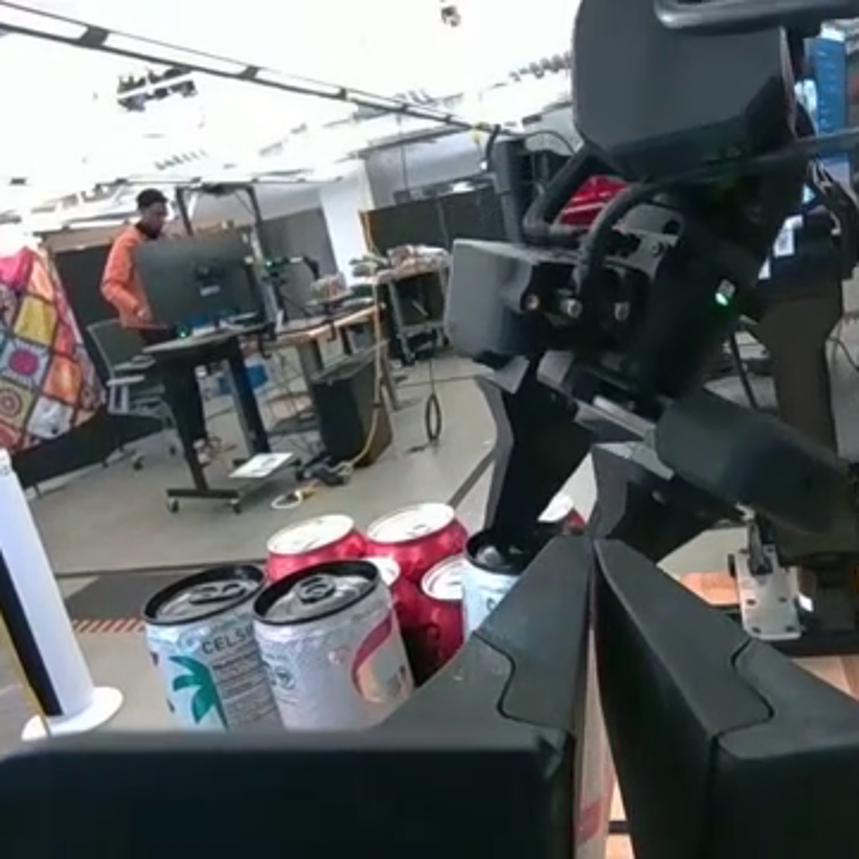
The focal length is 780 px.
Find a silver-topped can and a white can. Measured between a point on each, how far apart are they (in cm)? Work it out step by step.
Silver-topped can: pixel (201, 633), depth ≈ 31.7 cm
White can: pixel (328, 628), depth ≈ 30.0 cm
Gap in the image plane ≈ 5.7 cm
Depth gap = 31.7 - 30.0 = 1.7 cm
Straight-line distance = √(gap in the image plane² + depth gap²) = √(5.7² + 1.7²) = 5.9 cm
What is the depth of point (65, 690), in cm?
240.4
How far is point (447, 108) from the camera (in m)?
5.29
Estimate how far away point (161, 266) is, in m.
3.77
